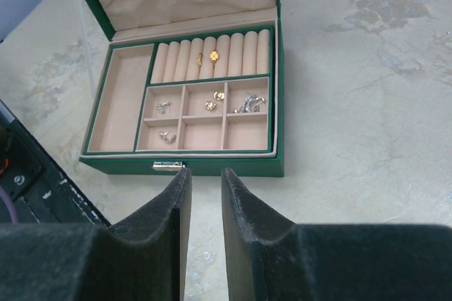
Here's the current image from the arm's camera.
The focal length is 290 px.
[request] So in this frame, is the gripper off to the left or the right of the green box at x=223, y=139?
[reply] left
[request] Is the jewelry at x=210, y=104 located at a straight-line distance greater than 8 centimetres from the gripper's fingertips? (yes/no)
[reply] yes
